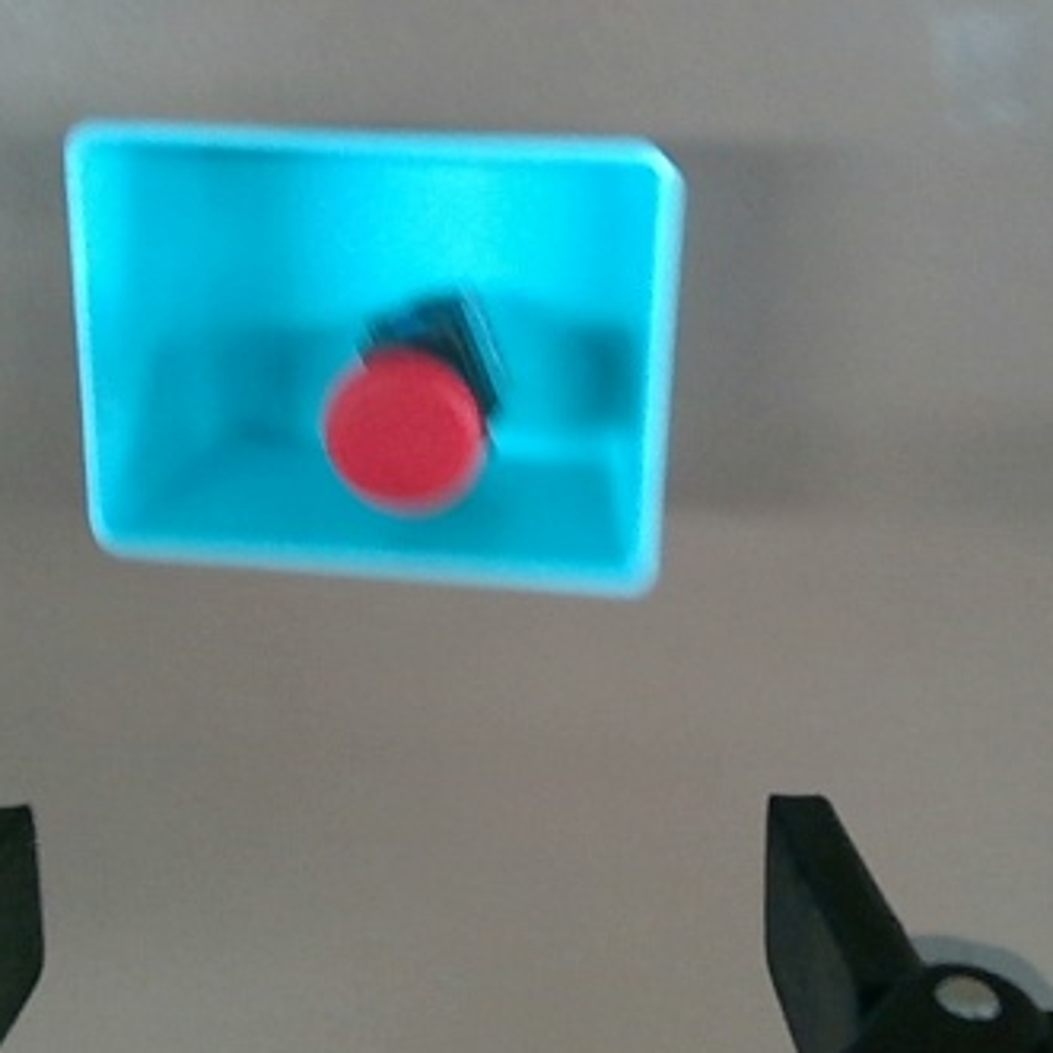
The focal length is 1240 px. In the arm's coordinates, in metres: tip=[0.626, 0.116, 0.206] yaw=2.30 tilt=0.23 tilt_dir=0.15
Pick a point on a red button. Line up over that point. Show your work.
Red button: at (402, 434)
Spot straight below the gripper: (541, 376)
Gap right in the image ≈ -0.027 m
Gap up in the image ≈ 0.009 m, ignoring height (the point only appears below the landing spot because of the viewpoint)
Image right, in the arm's axes = (cos(yaw), sin(yaw)) = (cos(2.30), sin(2.30)) = (-0.666, 0.746)
Image up, in the arm's axes = (-sin(yaw), cos(yaw)) = (-0.746, -0.666)
Move = gap right × image right + gap up × image up = -0.027 × (-0.666, 0.746) + 0.009 × (-0.746, -0.666) = (0.011, -0.026) m
Goal = tip + move = (0.626, 0.116) + (0.011, -0.026) = (0.637, 0.090) m
Length of the move = √(0.011² + (-0.026)²) = 0.028 m
Lined up before the move (within 0.02 m)? 0.028 ≥ 0.02, so no
